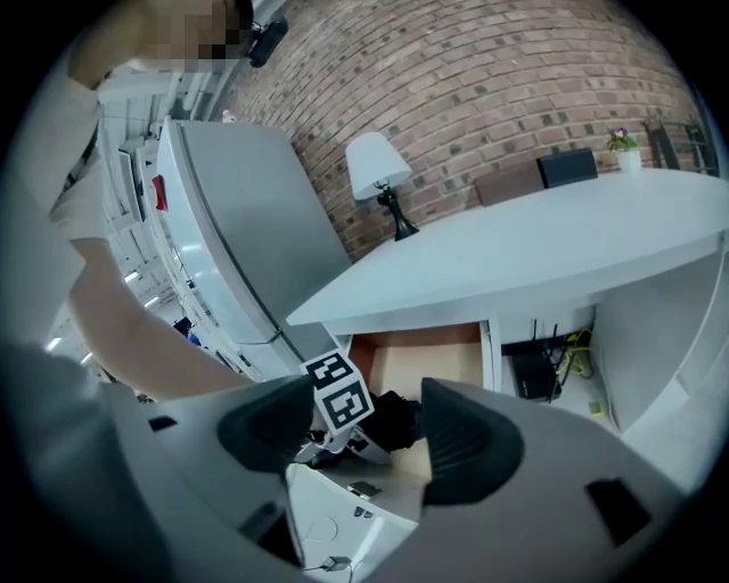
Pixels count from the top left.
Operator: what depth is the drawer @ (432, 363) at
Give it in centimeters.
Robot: 35.4 centimeters
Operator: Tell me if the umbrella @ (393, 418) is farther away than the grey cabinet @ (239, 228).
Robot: No
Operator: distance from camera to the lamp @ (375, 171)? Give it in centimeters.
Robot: 44.4 centimeters
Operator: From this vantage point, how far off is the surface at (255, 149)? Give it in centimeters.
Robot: 48.5 centimeters
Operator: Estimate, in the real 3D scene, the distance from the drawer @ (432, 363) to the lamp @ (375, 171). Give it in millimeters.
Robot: 536 millimeters
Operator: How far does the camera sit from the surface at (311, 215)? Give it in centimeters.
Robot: 68.3 centimeters
